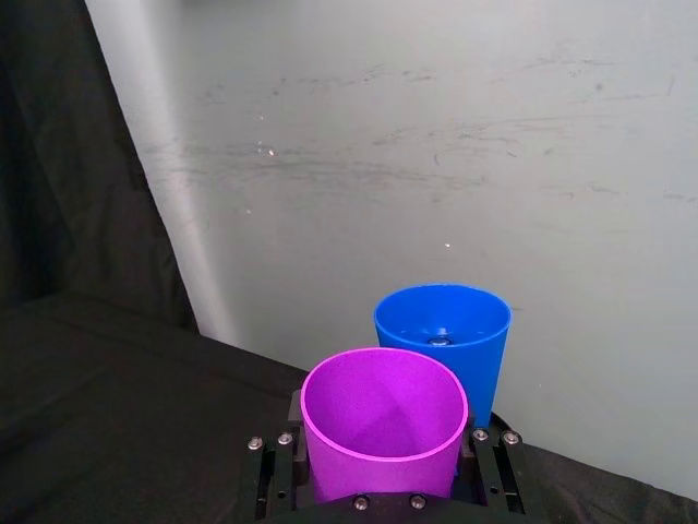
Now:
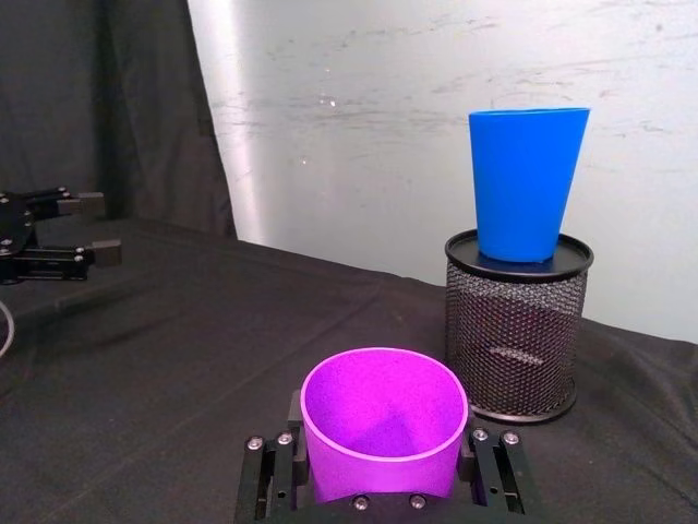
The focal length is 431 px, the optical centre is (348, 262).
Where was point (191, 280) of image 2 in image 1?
[111, 400]
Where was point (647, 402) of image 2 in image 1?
out of view
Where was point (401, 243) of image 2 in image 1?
[356, 295]
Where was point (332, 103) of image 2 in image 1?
[270, 152]
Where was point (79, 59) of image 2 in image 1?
out of view
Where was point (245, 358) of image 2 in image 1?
out of view
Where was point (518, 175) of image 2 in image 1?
hidden
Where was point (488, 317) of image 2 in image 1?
out of view
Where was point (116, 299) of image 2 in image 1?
[18, 443]
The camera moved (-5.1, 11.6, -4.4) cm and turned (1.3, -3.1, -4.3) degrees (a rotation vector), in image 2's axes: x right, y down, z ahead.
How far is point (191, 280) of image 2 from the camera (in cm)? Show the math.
In image 1: (111, 400)
Lens distortion: small
With the camera's turn undone = (111, 400) rotated by (-1.3, 3.1, 4.3) degrees = (129, 390)
Disparity in y = 390 - 280 = 110 px
Pixels from centre = 390 - 262 = 128 px
Depth = (focal length * move down - pixels from centre * move ahead) / disparity = (431 * 11.6 - 128 * (-4.4)) / 110 = (4999.6 - (-563.2)) / 110 = 5562.8 / 110 = 50.6 cm
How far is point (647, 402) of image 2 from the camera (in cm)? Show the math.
In image 1: out of view, so can't triangulate
Depth ≈ 26.6 cm
